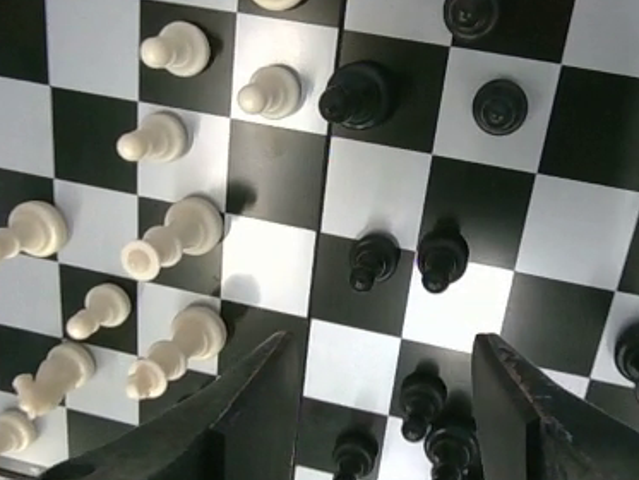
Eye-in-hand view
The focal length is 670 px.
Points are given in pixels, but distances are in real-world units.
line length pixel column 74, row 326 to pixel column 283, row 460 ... 12.5 cm
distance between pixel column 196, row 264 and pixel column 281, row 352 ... 11.0 cm
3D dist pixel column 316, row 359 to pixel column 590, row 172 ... 11.1 cm
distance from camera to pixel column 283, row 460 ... 13.1 cm
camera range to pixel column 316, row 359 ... 23.6 cm
